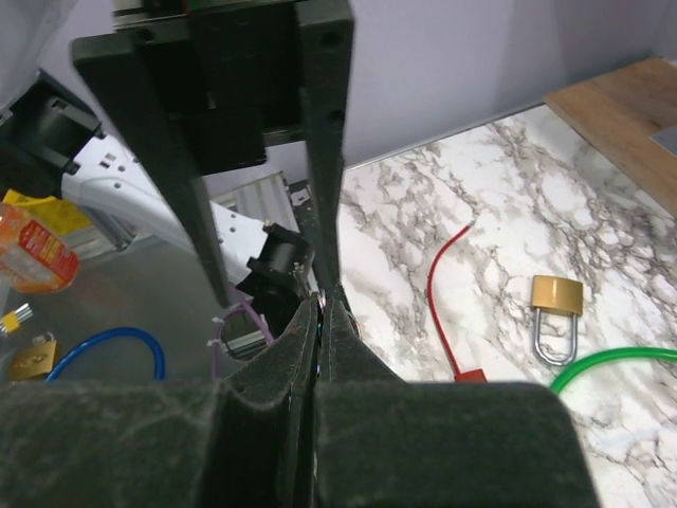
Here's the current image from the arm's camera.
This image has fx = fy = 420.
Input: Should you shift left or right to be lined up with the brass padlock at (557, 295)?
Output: right
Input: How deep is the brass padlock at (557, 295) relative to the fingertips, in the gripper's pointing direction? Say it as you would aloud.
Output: twenty centimetres
